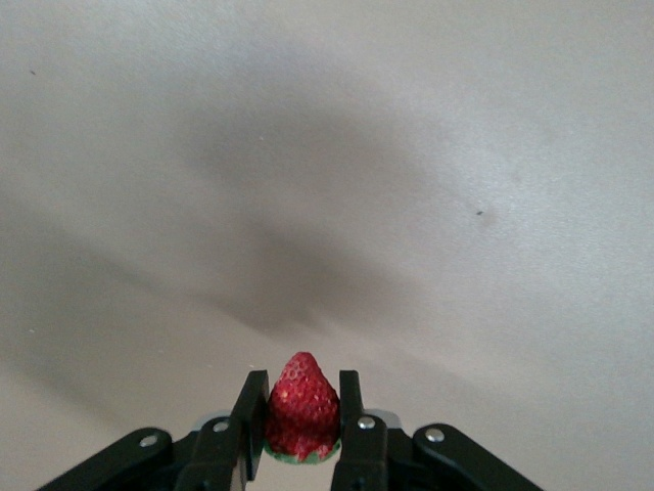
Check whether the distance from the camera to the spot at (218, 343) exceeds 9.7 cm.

Yes

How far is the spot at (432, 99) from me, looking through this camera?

About 18.3 cm

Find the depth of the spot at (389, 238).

About 20.1 cm

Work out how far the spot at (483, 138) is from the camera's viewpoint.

About 18.4 cm

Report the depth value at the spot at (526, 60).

About 17.4 cm

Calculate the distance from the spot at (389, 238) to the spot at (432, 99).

About 6.9 cm

